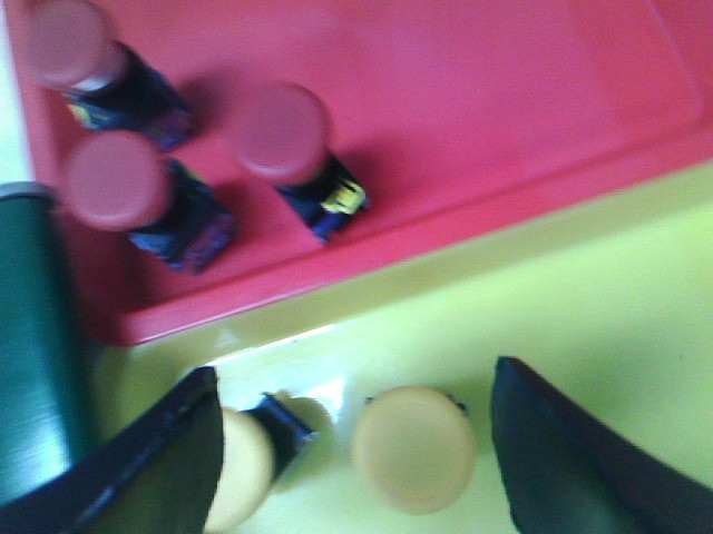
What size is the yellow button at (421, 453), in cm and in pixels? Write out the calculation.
Real size ~ 3.8 cm
Edges: (370, 402), (461, 493)
Apparent size = sqrt((461 - 370)**2 + (493 - 402)**2) = 129 px
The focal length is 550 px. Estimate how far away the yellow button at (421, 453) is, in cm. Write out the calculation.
Distance from the camera = focal length * real size / apparent size = 550 * 3.8 / 129 = 16.2 cm
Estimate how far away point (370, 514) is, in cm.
23.7
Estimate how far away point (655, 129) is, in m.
0.26
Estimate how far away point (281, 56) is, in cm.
28.7
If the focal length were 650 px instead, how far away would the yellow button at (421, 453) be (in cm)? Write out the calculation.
Distance from the camera = focal length * real size / apparent size = 650 * 3.8 / 129 = 19.1 cm
